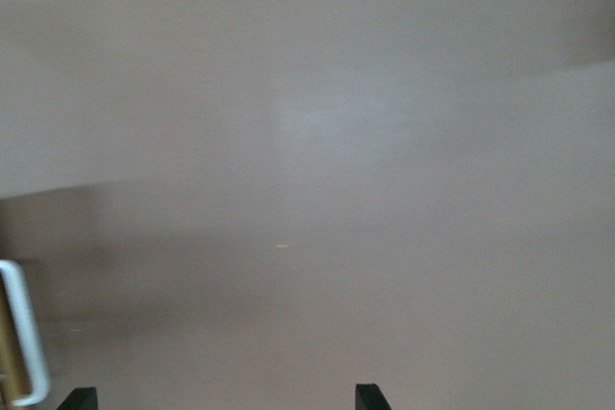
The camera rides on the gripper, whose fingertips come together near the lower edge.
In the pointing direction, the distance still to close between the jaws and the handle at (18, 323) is 31.9 centimeters.
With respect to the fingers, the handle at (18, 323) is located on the left.
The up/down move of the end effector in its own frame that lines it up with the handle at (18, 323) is 7.8 centimeters down.
